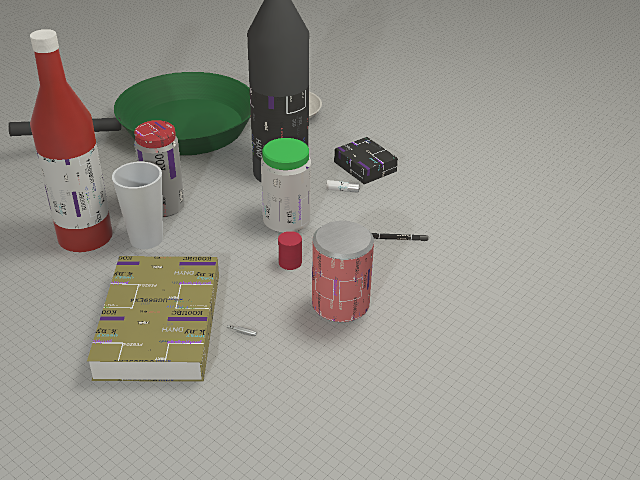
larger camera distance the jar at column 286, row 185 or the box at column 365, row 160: The box
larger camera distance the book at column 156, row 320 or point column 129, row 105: Point column 129, row 105
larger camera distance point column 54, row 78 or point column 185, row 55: Point column 185, row 55
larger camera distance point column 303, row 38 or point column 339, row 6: Point column 339, row 6
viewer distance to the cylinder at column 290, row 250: 105.2 centimetres
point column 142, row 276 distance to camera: 100.8 centimetres
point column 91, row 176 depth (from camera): 104.1 centimetres
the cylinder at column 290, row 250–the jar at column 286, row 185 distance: 9.3 centimetres
